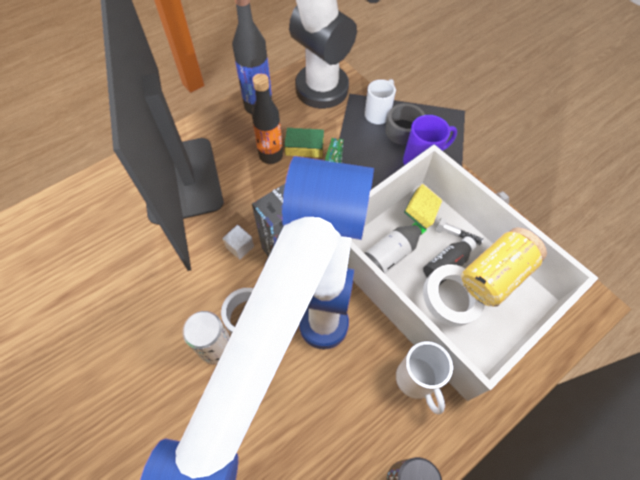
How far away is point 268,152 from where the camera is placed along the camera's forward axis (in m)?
1.020

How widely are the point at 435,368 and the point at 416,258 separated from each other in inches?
9.23

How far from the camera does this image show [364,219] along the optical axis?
411mm

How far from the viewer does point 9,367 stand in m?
0.827

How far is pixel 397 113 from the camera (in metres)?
1.106

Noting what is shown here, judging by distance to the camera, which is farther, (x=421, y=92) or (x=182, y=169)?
(x=421, y=92)

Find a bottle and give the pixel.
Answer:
(451, 256)

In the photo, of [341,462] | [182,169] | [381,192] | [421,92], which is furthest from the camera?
[421,92]

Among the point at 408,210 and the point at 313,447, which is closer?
the point at 313,447

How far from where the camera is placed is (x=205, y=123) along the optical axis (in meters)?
1.120

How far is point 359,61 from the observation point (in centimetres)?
231.4

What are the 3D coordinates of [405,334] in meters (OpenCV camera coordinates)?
(0.166, 0.184, 0.856)

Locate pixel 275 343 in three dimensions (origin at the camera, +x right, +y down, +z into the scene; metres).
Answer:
(-0.043, 0.100, 0.425)

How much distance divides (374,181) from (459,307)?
13.66 inches

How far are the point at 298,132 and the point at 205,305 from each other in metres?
0.463

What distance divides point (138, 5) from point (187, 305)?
2328 mm

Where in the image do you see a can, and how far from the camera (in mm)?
[206,336], 734 mm

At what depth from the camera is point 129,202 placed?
1004 mm

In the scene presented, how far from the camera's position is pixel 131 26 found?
83.8cm
